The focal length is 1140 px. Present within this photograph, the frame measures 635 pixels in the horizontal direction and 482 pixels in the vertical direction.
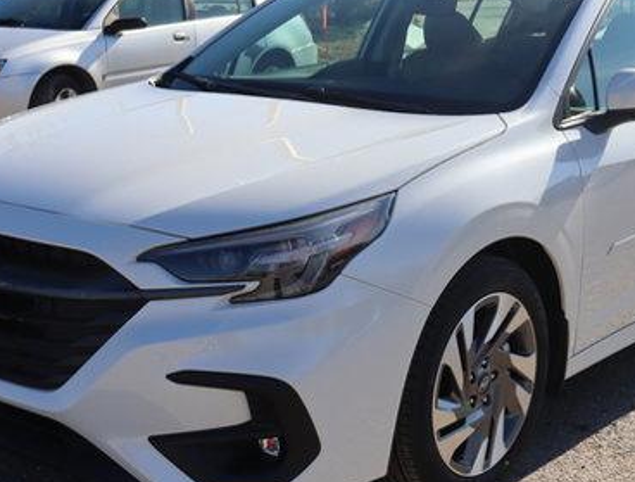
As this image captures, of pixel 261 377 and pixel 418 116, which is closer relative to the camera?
pixel 261 377

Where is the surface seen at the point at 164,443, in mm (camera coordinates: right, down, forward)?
(-380, 503, 2880)

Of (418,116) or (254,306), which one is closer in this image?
(254,306)

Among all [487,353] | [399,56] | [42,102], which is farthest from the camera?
[42,102]

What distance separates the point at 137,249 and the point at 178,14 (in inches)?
299

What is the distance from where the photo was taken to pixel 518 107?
364 centimetres

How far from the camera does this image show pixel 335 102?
153 inches

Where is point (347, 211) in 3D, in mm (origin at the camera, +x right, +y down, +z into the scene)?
(80, -77, 3002)

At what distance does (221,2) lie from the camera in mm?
10628

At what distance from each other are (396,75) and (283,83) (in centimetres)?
41

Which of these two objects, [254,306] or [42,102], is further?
[42,102]

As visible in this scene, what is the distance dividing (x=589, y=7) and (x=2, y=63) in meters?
5.94

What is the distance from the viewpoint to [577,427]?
4.14 meters

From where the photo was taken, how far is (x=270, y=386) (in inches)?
111

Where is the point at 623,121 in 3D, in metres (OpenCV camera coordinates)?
(1.04, -0.40, 3.83)

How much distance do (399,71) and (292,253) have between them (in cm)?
140

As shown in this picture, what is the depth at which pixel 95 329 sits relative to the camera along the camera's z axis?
289cm

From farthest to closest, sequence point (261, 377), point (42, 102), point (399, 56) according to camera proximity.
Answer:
point (42, 102)
point (399, 56)
point (261, 377)

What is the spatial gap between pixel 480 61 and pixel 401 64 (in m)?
0.32

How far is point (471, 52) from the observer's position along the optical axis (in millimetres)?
4004

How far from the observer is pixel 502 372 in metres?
3.52

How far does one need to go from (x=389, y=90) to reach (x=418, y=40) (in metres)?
0.34

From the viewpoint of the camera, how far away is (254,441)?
9.57ft
